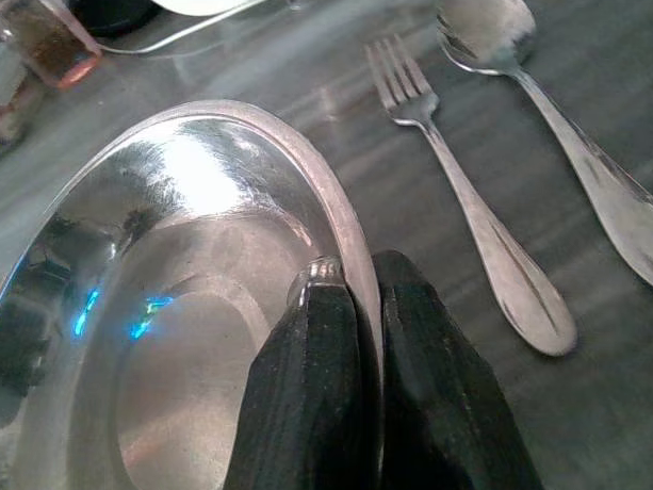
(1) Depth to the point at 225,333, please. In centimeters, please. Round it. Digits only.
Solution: 14
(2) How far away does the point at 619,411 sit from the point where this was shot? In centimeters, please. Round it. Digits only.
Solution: 9
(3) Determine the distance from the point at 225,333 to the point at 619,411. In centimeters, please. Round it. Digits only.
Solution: 11
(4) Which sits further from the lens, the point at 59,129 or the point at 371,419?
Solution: point at 59,129
